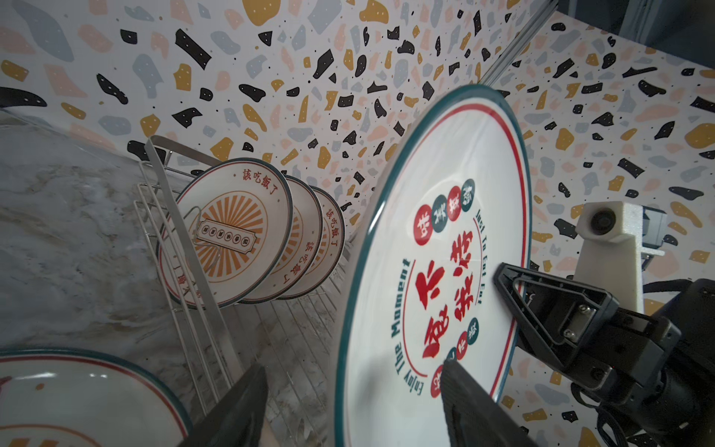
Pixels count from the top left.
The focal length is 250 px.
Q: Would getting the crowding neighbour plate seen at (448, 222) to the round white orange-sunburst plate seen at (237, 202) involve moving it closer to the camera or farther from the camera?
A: farther
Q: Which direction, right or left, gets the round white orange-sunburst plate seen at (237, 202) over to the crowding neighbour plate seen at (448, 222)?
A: right
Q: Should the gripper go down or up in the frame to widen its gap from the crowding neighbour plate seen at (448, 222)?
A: down
